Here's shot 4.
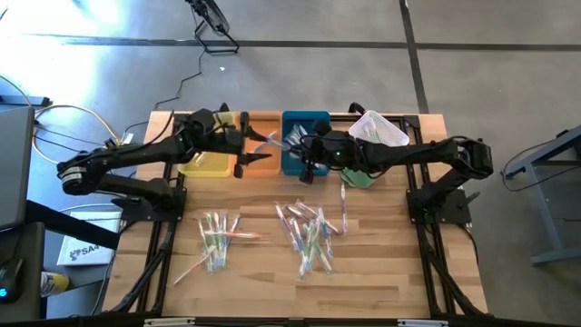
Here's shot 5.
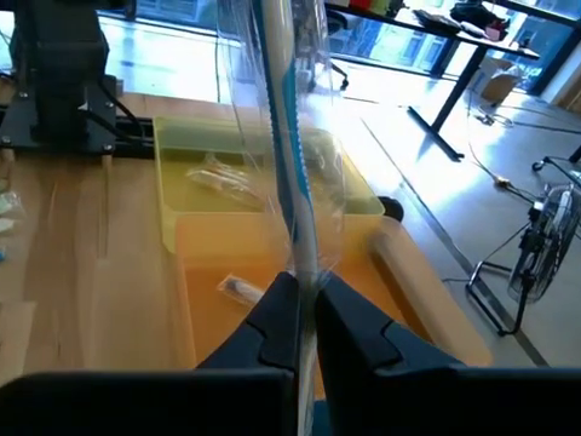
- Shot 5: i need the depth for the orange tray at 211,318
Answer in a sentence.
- Relative to the camera, the orange tray at 211,318 sits at a depth of 36 cm.
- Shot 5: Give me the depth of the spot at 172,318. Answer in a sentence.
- The distance from the camera to the spot at 172,318 is 35 cm.
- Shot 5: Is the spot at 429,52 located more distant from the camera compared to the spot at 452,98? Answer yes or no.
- Yes.
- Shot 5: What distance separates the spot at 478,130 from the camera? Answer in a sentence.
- The spot at 478,130 has a depth from the camera of 352 cm.
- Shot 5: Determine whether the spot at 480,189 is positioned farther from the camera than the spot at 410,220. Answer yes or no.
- Yes.
